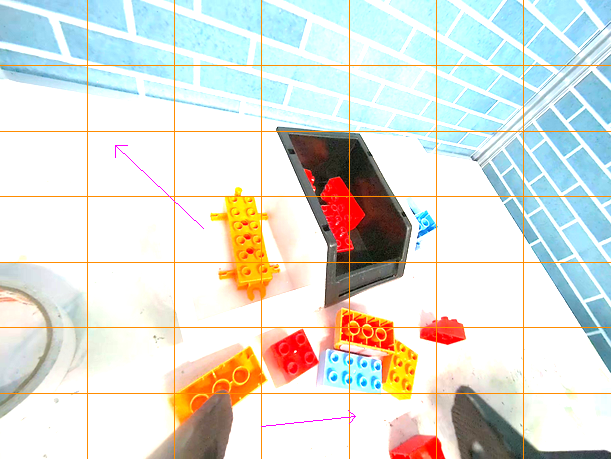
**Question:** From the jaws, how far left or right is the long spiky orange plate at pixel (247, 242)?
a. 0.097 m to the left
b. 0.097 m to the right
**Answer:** a

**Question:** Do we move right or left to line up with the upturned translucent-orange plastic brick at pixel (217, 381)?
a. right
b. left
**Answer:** b

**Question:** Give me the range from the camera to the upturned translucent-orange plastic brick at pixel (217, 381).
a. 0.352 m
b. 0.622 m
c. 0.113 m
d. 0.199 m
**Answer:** d

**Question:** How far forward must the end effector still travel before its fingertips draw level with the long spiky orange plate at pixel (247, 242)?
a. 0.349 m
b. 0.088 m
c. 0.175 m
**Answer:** c

